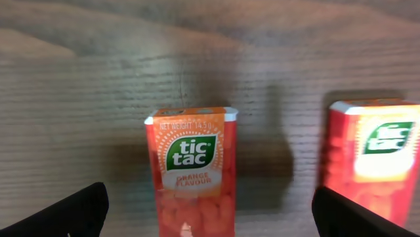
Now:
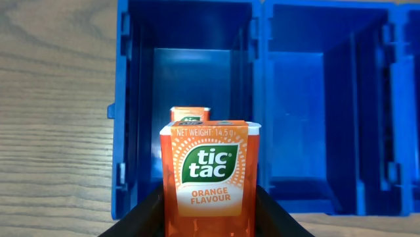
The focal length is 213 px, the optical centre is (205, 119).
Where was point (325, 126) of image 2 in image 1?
out of view
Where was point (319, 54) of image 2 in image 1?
out of view
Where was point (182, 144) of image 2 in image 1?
moved
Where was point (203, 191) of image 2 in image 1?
moved
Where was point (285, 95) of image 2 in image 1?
out of view
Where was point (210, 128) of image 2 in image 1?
moved
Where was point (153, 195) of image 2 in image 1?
on the gripper
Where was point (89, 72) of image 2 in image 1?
out of view
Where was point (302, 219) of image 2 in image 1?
out of view
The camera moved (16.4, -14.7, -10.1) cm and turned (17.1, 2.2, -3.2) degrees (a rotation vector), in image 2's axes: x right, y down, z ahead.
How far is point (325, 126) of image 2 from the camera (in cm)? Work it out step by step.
Same point in image 1: out of view, so can't triangulate
Estimated depth ≈ 22.4 cm
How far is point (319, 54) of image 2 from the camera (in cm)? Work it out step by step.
Same point in image 1: out of view, so can't triangulate
Estimated depth ≈ 23.0 cm
